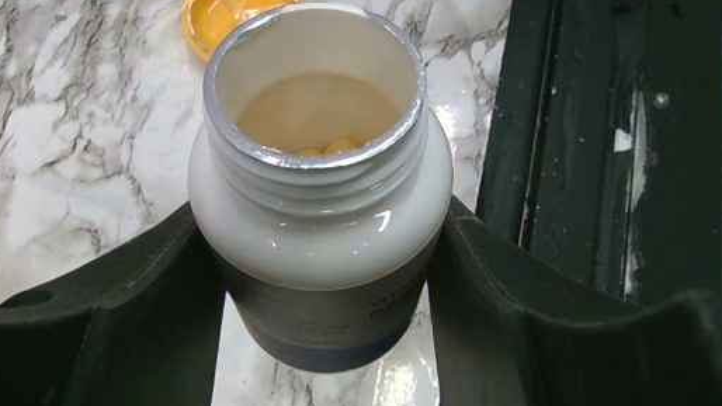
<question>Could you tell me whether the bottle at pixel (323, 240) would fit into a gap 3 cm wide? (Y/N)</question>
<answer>N</answer>
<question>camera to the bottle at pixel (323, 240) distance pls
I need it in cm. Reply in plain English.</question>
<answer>8.9 cm from the camera.</answer>
